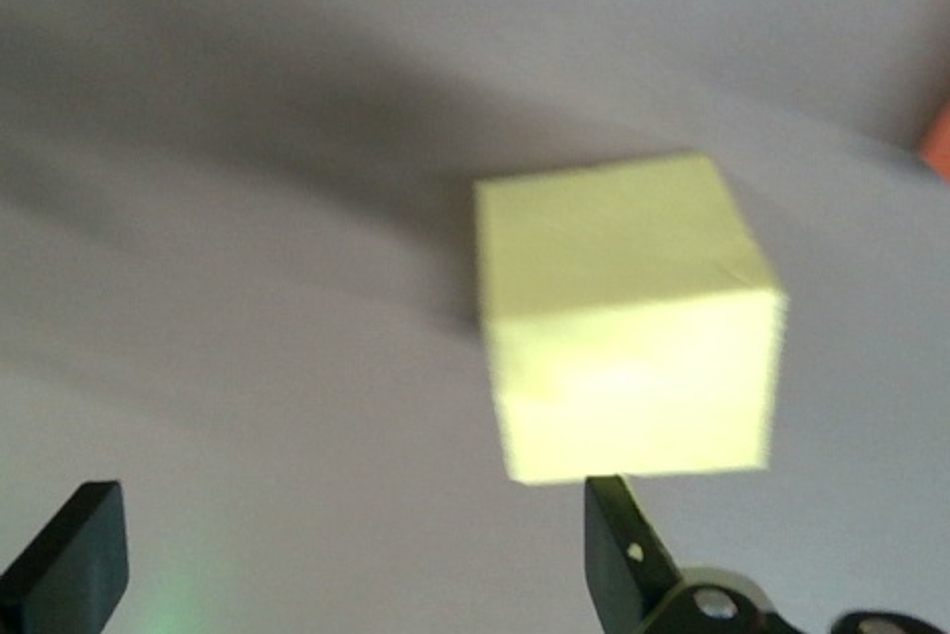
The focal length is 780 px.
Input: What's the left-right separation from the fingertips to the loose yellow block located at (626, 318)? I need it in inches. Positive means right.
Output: +2.3
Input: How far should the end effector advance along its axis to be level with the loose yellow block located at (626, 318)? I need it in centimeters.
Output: 1.0
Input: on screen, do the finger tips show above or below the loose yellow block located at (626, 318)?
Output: below
